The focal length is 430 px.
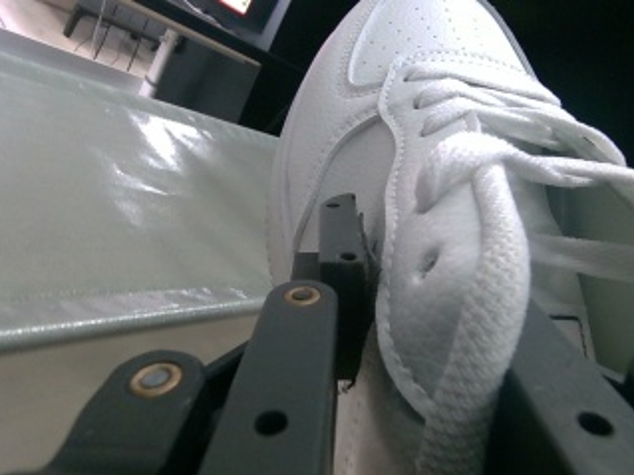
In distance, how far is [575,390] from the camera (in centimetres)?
5.4

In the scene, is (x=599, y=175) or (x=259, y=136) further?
(x=259, y=136)

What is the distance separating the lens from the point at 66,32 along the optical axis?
2.577m

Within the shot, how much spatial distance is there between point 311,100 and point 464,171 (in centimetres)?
8.7

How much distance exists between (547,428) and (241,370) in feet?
0.130

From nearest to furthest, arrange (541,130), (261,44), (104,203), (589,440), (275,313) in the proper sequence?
(589,440) → (275,313) → (541,130) → (104,203) → (261,44)

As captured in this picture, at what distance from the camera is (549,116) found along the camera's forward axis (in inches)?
4.14

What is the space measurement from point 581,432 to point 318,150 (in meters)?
0.107

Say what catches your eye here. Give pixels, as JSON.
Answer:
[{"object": "laces", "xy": [483, 229]}]

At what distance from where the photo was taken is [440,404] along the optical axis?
64mm

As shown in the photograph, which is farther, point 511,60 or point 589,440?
point 511,60

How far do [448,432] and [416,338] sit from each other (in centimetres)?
1.5

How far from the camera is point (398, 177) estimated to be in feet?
0.319

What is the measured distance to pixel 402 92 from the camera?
121 mm

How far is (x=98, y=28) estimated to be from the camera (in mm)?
2578

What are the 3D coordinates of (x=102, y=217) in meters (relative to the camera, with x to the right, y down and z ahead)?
(-0.133, -0.012, 0.279)

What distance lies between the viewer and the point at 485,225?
0.235ft

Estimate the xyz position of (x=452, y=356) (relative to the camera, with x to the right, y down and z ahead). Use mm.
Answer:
(20, 18, 64)
